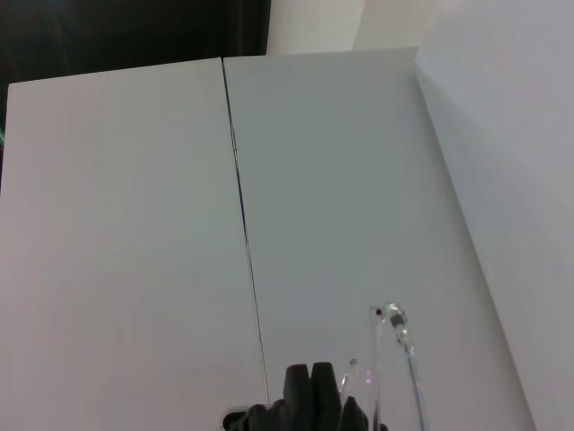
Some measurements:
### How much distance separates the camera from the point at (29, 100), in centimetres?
approx. 91.9 cm

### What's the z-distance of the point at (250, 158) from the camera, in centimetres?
approx. 88.8 cm

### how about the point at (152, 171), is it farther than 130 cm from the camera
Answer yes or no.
no

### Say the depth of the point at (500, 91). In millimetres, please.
approx. 723 mm

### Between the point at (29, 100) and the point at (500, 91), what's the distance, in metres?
approx. 0.743 m

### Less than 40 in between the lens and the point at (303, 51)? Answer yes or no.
no

